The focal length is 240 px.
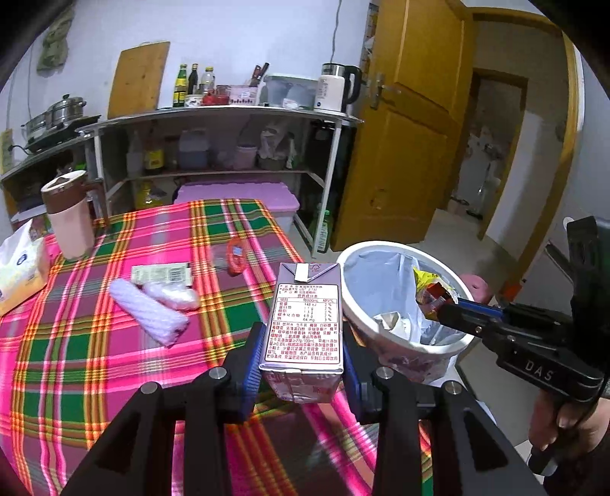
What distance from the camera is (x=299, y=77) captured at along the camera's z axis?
2.719 ft

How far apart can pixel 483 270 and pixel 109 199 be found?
2.466 m

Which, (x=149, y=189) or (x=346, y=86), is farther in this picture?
(x=149, y=189)

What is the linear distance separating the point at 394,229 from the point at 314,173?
2.085ft

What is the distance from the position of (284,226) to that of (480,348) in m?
1.073

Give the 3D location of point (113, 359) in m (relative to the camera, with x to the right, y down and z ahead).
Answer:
(-0.192, 0.094, 0.166)

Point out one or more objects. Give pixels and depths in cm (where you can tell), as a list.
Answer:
- pink jug (71, 214)
- flat label strip (162, 273): 25.4 cm
- red wrapper (238, 256): 30.0 cm
- drink carton (305, 324): 10.9 cm
- tissue pack (19, 271)
- bin (397, 343): 23.4 cm

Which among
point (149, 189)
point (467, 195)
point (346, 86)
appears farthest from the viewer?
point (467, 195)

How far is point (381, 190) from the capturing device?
1.174m

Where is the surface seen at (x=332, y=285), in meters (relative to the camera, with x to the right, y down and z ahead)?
(0.017, 0.010, 0.128)

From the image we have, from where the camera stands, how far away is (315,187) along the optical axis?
123.3 centimetres

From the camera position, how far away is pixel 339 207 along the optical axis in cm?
120.2

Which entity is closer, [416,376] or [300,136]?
[416,376]

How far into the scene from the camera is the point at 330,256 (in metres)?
1.277

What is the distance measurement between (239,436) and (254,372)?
0.372 ft

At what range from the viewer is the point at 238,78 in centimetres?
90.7

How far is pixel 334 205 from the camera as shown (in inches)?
48.64

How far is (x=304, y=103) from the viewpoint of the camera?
3.007ft
